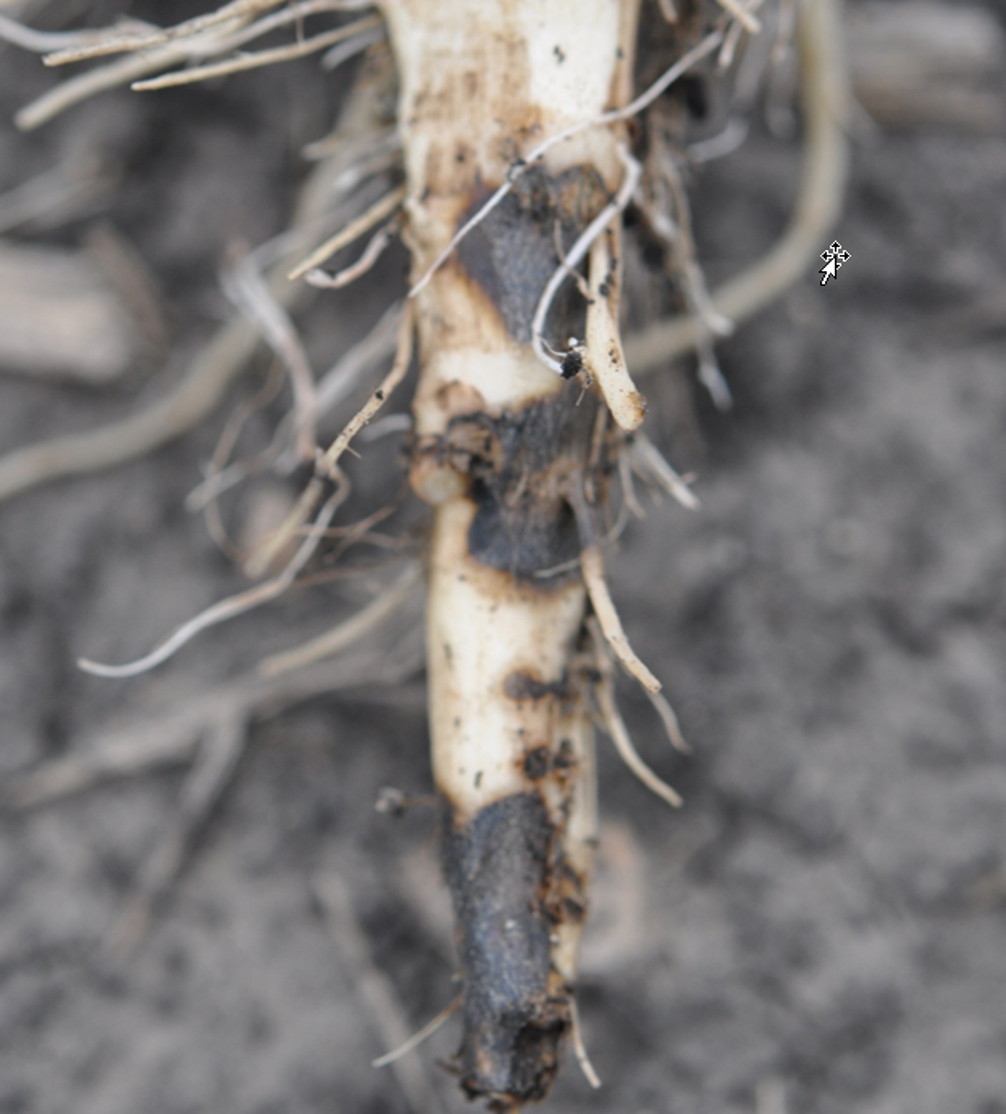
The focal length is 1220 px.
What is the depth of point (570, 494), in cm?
8.8
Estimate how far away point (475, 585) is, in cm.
8.9
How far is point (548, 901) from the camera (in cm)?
8.7
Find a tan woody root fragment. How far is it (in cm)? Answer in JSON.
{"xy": [609, 333], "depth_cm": 8.2}
